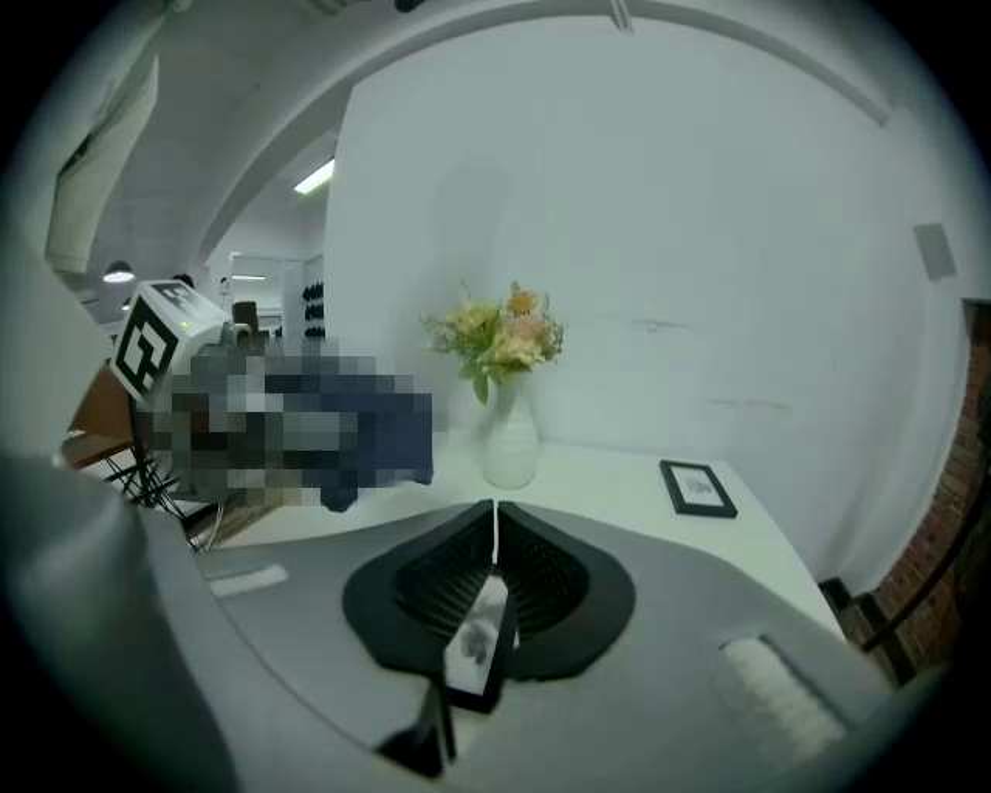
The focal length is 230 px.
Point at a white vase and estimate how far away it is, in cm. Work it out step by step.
Position in the image: (511, 453)
Endpoints: (488, 432), (536, 432)
Size in the image = 536 - 488 = 48 px
Physical size ≈ 7.8 cm
Depth = focal length × physical size / size in the image = 230 × 7.8 / 48 = 37.4 cm
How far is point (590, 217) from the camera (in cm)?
40.5
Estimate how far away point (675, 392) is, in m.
0.430
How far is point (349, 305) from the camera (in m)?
0.653
